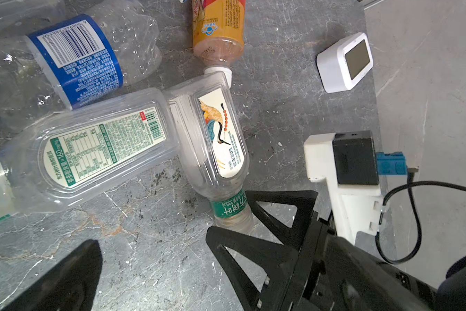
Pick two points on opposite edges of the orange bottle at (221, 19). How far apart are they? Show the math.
Physical size ≈ 5.6 cm
Edges: (192, 18), (243, 21)
Size in pixels = √((243 − 192)² + (21 − 18)²) = 51 px
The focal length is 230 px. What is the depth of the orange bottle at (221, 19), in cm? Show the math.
Distance from the camera = focal length × physical size / size in pixels = 230 × 5.6 / 51 = 25.3 cm
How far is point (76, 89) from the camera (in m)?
0.161
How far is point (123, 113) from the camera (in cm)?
16.8
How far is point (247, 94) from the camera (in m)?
0.326
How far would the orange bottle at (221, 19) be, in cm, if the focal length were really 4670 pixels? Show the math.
Distance from the camera = focal length × physical size / size in pixels = 4670 × 5.6 / 51 = 512.8 cm
